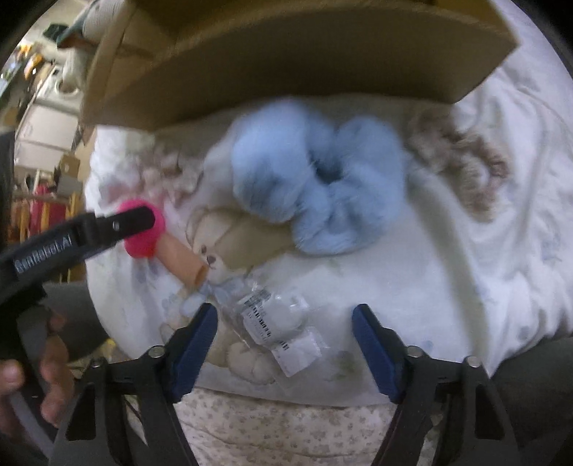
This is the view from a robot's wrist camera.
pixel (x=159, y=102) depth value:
12.4cm
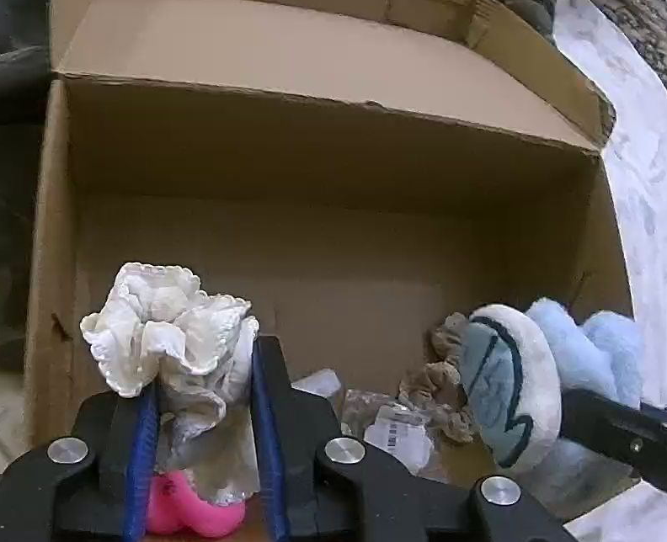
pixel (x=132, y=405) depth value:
9.2cm
